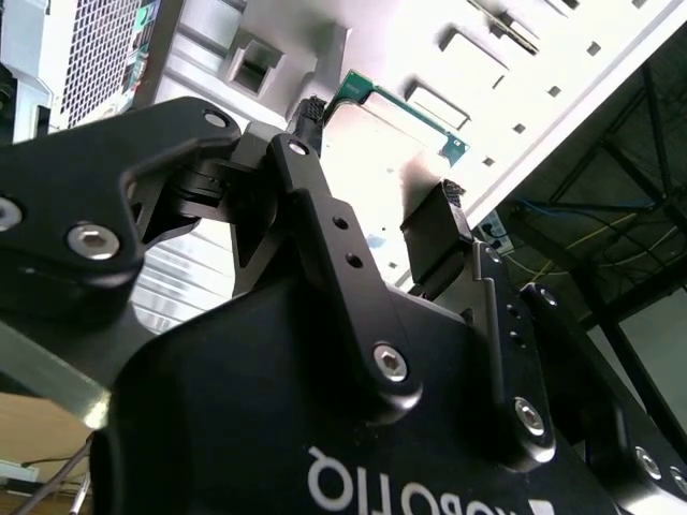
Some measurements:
how far is the surface at x=45, y=206 from the surface at x=100, y=417 in real life
A rough figure will do.

Roughly 33 millimetres

how far is the surface at x=371, y=332 from the surface at x=571, y=382 in real life
A rough figure will do.

Roughly 70 millimetres

how far is the surface at x=250, y=105 from the surface at x=47, y=174 in real life
A rough figure will do.

Roughly 325 millimetres

depth of the surface at x=250, y=105
A rough figure will do.

Roughly 369 millimetres

